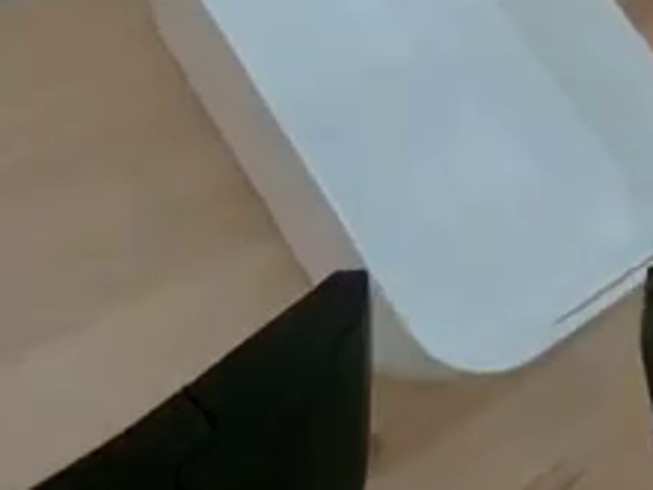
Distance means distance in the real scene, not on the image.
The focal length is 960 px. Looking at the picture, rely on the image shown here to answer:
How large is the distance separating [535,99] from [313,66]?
88 millimetres

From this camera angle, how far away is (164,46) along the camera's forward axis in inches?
13.86

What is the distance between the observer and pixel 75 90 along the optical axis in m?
0.341

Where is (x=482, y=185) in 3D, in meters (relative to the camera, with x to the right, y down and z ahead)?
(0.059, -0.023, 0.357)

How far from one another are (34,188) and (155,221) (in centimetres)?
4.1

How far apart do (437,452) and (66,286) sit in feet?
0.740

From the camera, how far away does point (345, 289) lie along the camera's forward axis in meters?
0.099

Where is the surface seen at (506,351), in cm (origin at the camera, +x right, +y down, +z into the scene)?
(4.8, 2.8, 25.3)

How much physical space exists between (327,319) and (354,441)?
0.012 meters

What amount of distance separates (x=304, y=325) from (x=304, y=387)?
15mm

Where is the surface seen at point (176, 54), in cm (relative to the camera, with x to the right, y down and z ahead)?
(-5.3, -6.9, 34.8)

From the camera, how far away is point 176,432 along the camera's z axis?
0.233 ft

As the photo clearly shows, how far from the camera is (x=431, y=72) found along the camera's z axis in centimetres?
36.8

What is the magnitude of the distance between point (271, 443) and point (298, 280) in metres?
0.269

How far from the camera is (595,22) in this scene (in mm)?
334

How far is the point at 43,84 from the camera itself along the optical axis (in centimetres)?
33.9

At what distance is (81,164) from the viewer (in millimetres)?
335

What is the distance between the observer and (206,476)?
64mm
